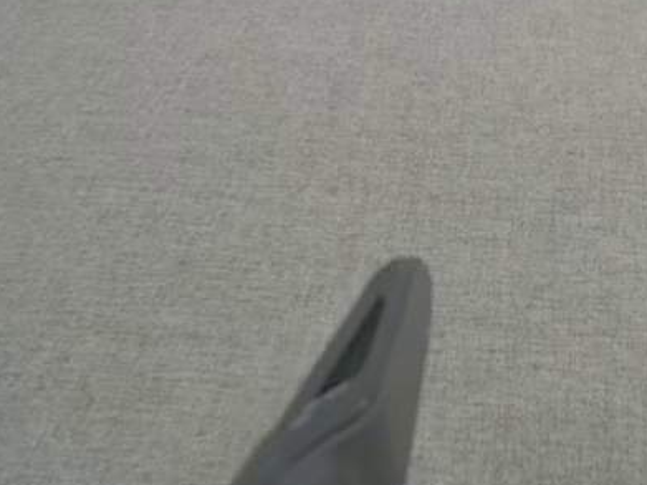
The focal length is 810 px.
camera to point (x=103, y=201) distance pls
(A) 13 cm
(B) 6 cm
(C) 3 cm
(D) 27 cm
D
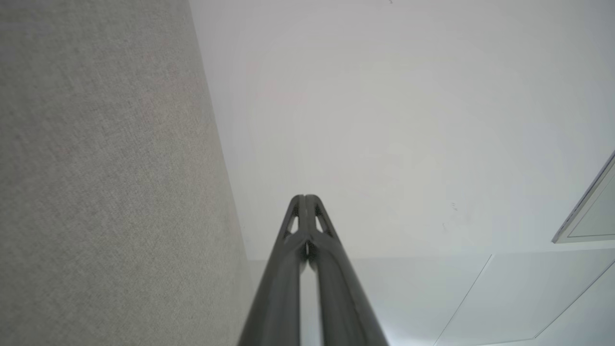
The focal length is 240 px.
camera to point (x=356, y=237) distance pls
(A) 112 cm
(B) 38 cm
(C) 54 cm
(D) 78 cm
D
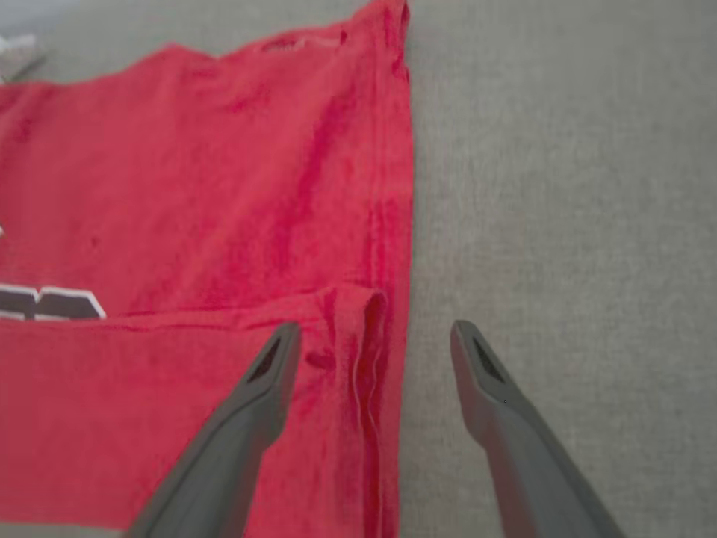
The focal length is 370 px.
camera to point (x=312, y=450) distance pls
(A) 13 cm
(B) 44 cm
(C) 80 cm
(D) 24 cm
A
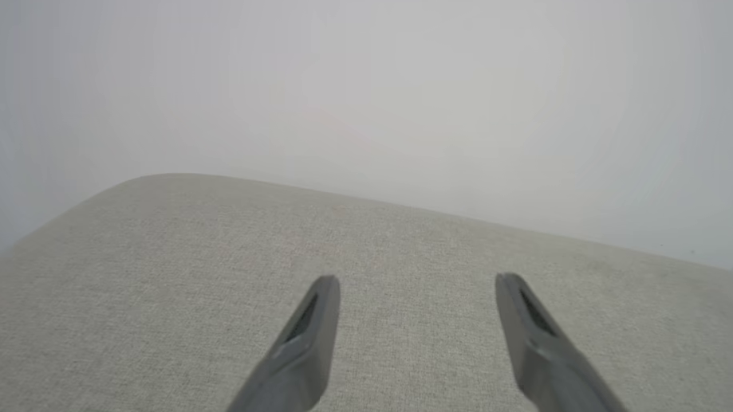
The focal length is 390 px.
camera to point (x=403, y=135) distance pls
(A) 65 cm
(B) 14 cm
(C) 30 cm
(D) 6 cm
A
